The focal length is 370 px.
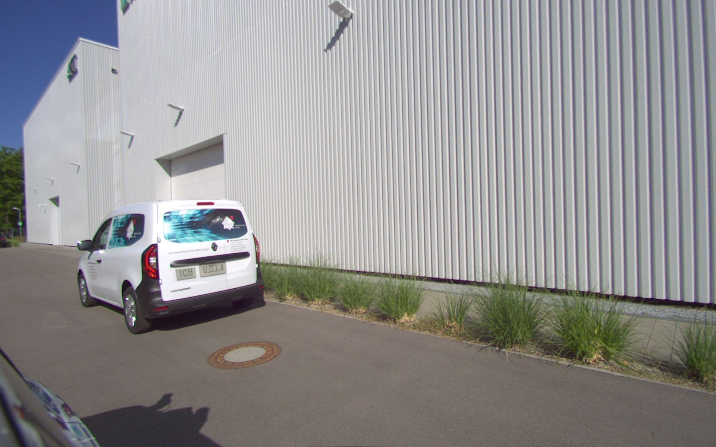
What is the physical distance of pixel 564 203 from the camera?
5.79 metres

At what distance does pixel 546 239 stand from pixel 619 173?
4.38ft

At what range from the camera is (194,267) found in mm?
4897

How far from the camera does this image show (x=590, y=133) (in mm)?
5435

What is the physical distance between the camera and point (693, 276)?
4.74 metres

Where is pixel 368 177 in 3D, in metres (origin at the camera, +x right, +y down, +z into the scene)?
(0.35, -0.98, 8.34)

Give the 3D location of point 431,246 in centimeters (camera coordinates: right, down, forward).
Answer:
(156, 47, 733)

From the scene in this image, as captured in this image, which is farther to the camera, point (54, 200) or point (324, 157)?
point (54, 200)

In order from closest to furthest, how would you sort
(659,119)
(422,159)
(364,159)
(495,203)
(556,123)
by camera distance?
1. (659,119)
2. (556,123)
3. (495,203)
4. (422,159)
5. (364,159)

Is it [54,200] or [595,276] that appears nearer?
[595,276]

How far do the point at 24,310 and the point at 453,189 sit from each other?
840 centimetres

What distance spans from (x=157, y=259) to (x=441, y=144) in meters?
5.19

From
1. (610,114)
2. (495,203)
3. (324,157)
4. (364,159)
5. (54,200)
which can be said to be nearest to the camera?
(610,114)

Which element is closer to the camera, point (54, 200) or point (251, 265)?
point (251, 265)

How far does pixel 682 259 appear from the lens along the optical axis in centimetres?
478

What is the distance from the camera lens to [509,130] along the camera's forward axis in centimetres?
624

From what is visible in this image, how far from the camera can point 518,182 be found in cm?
621

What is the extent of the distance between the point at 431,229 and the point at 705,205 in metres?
3.92

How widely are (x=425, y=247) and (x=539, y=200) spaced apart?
2.29 meters

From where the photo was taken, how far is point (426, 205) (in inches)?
289

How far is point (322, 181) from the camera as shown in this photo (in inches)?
370

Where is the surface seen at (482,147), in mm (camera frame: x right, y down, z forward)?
(2284, -1278, 6538)

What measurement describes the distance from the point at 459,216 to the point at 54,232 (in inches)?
1673
